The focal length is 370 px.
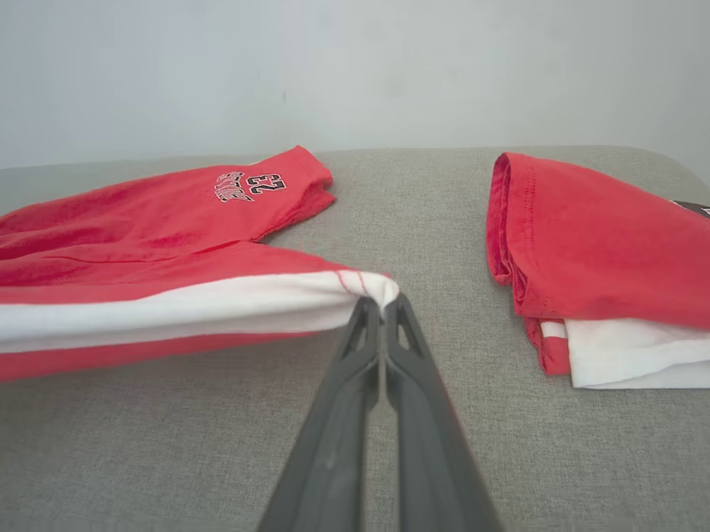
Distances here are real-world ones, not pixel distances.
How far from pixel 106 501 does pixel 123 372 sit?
0.060m

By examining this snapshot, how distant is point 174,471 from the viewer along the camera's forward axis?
0.172m

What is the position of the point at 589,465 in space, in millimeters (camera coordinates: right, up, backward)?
(101, -86, -145)

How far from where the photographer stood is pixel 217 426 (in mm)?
180

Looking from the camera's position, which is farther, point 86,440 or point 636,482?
point 86,440

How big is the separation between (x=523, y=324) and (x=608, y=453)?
0.067 meters

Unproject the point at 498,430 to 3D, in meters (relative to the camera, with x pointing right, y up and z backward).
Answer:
(0.064, -0.074, -0.158)

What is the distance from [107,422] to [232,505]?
79 millimetres

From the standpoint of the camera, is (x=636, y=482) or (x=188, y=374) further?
(x=188, y=374)

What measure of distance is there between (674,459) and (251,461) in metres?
0.187

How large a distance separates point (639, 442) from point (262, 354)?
184 mm

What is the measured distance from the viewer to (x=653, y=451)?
0.471 feet

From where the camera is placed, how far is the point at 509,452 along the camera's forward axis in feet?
0.501

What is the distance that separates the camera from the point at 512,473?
0.488ft

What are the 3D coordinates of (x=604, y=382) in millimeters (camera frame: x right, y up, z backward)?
(115, -54, -155)

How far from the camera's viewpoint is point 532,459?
0.150 metres

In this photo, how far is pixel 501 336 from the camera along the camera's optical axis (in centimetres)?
18.2

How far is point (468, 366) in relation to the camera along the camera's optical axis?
0.577 ft

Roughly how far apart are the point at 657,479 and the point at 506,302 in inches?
3.96

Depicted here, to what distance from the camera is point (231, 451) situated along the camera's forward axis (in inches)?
6.80
